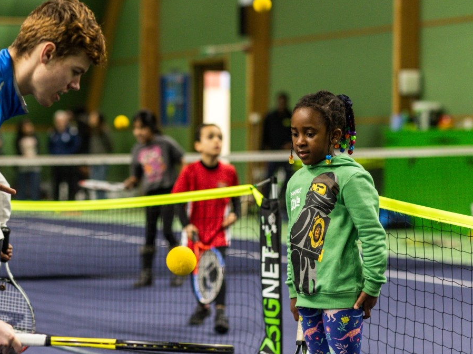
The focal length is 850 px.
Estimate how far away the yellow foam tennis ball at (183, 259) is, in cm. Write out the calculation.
Opposite edges: (165, 260), (197, 260)
Actual size ≈ 16.1 cm
Size in the image = 197 − 165 = 32 px
Depth = focal length × actual size ÷ size in the image = 850 × 16.1 ÷ 32 = 427.7 cm
